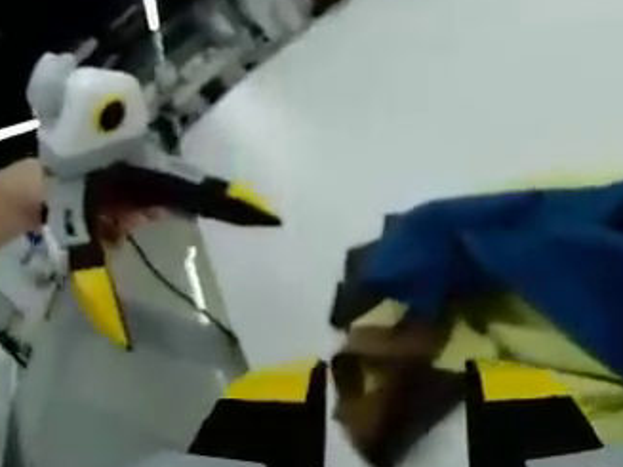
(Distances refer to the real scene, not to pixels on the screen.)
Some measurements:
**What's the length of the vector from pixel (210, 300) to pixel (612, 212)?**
Around 0.413m.

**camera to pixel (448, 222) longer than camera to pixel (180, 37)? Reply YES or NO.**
NO.

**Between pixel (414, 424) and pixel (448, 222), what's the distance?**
Around 0.105m.

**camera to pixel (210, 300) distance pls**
Around 0.457m.

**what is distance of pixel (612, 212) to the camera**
Around 0.129m.

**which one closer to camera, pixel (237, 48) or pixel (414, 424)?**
Pixel (414, 424).

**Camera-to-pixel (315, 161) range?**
Around 0.526m.

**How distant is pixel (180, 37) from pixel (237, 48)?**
Around 0.945m.

